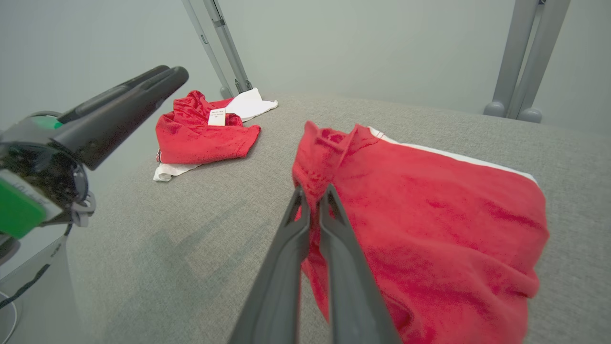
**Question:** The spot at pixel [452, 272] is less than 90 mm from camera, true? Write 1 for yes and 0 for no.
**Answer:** 0

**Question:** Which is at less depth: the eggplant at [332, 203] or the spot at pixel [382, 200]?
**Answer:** Not found

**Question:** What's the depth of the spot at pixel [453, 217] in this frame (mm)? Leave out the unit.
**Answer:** 150

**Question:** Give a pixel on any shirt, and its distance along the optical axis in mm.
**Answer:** [201, 135], 375 mm

